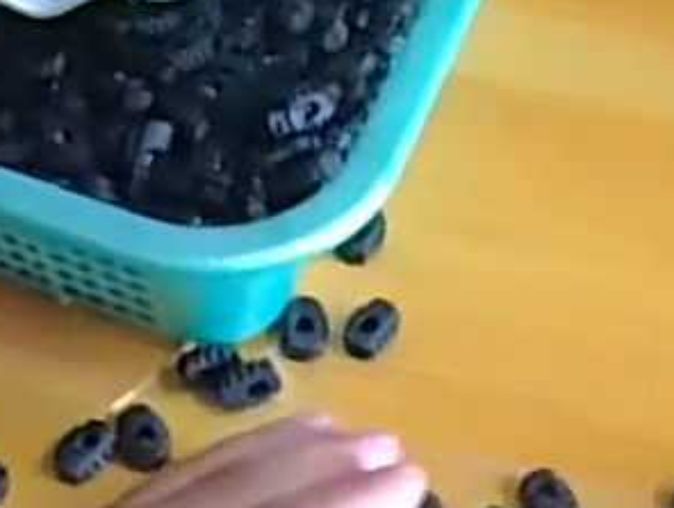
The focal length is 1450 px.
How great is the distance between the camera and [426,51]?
46.4cm

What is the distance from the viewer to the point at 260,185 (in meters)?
0.51

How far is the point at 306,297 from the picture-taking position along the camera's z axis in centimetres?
51.4

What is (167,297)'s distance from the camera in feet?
1.56

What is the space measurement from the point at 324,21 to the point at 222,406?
15.1 cm

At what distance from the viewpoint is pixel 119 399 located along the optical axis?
48.9cm

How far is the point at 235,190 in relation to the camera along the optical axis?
0.50m

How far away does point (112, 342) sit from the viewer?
50.3cm

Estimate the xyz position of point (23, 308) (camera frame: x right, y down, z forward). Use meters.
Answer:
(-0.111, 0.020, 0.509)

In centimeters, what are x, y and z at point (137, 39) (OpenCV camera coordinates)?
(-7.2, -7.8, 52.0)

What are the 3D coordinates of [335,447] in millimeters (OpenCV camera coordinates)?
(-1, 54, 408)

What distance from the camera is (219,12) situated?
536 millimetres

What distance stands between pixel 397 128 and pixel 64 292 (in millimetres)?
133

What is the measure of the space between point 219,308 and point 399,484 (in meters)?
0.12

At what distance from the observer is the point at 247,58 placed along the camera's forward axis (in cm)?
52.9
